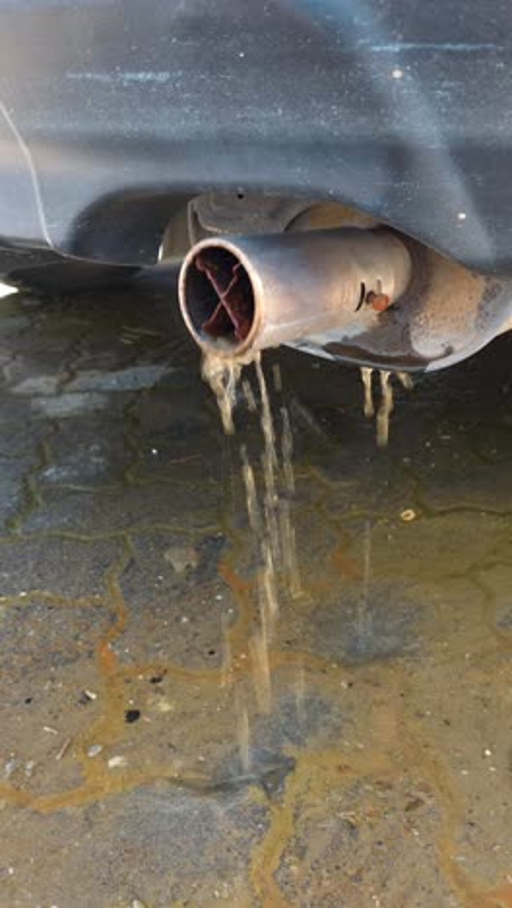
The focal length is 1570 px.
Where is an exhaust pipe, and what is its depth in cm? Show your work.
Position in the image: (289, 286)
Edge pixels: (181, 305), (410, 266)
Span in pixels = √((410 - 181)² + (305 - 266)²) = 232 px
Actual span ≈ 12.2 cm
Depth = focal length × actual span / span in pixels = 1570 × 12.2 / 232 = 82.6 cm
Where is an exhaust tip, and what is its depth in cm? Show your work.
Position in the image: (218, 299)
Edge pixels: (204, 245), (229, 354)
Span in pixels = √((229 - 204)² + (354 - 245)²) = 112 px
Actual span ≈ 5.9 cm
Depth = focal length × actual span / span in pixels = 1570 × 5.9 / 112 = 82.7 cm
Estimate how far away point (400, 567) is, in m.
1.177
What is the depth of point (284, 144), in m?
0.799
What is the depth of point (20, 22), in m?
0.851
